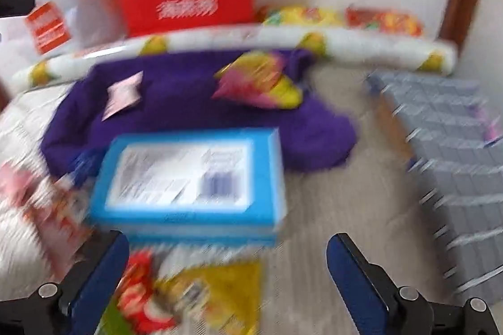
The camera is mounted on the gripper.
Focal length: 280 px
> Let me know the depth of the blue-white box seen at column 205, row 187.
21.1 centimeters
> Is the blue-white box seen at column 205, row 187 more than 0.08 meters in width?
yes
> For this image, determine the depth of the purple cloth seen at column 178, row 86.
39.7 centimeters
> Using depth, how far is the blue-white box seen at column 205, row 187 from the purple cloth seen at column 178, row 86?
23.4 centimeters
